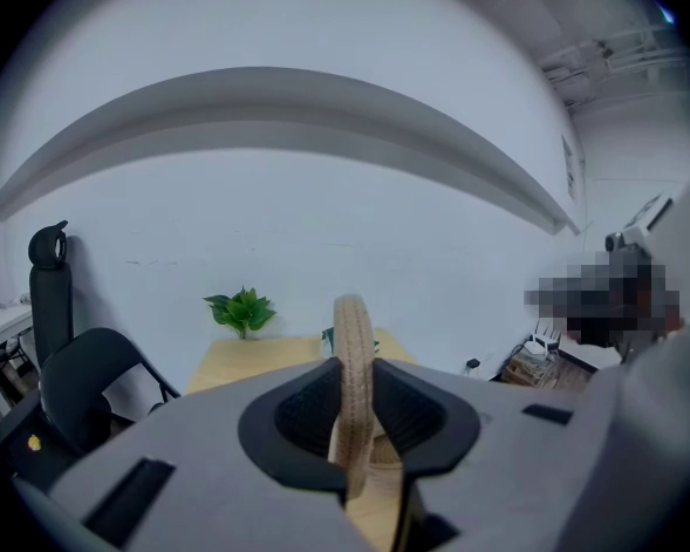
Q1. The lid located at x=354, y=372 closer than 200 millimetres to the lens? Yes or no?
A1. yes

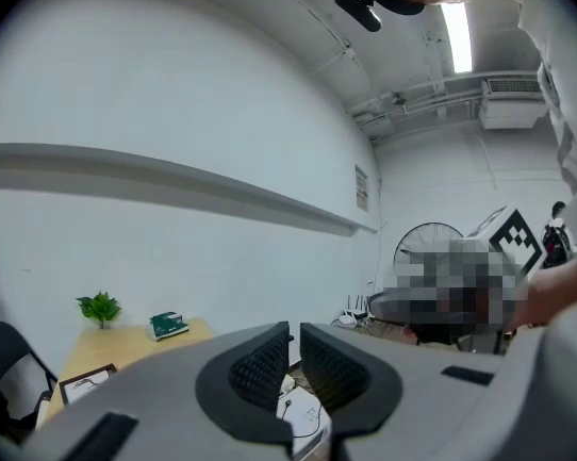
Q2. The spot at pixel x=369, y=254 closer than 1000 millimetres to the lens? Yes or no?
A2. no

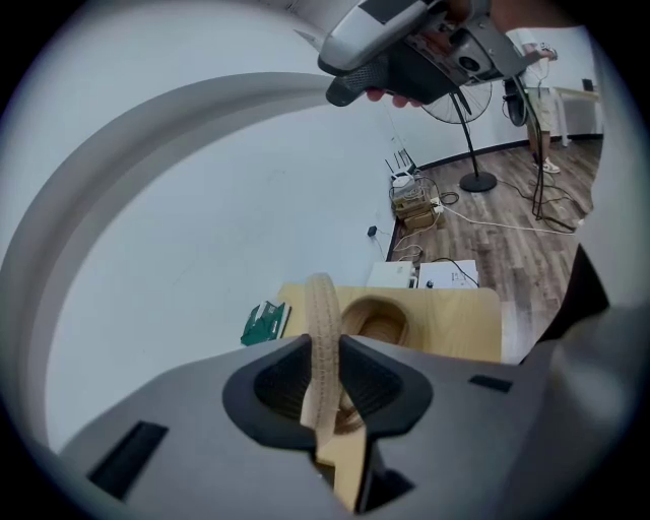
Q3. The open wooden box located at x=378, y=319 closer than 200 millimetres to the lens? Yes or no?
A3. no

